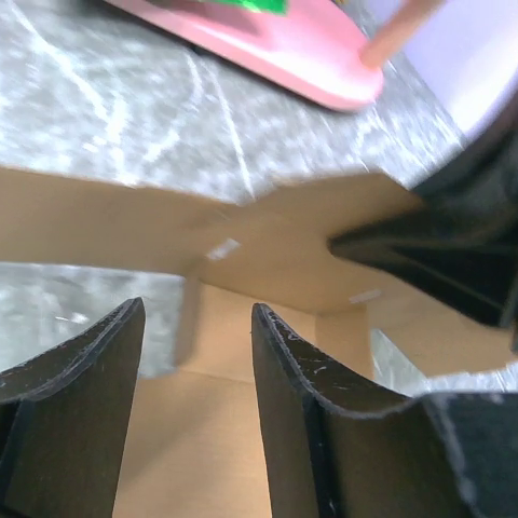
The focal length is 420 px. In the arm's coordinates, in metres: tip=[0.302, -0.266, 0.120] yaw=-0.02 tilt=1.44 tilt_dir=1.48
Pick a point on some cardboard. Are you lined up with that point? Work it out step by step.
Cardboard: at (194, 463)
Going straight down, the gripper lands at: (117, 383)
Error right in the picture ≈ 0.049 m
Error up in the picture ≈ -0.037 m
Picture right, in the arm's axes = (cos(yaw), sin(yaw)) = (cos(-0.02), sin(-0.02)) = (1.000, -0.020)
Picture up, in the arm's axes = (-sin(yaw), cos(yaw)) = (0.020, 1.000)
Move = error right * picture right + error up * picture up = 0.049 * (1.000, -0.020) + (-0.037) * (0.020, 1.000) = (0.048, -0.038) m
New position = tip + move = (0.302, -0.266) + (0.048, -0.038) = (0.350, -0.304) m
Distance to move = sqrt(0.048^2 + (-0.038)^2) = 0.061 m
Lined up (within 0.02 m)? 0.061 >= 0.02, so no
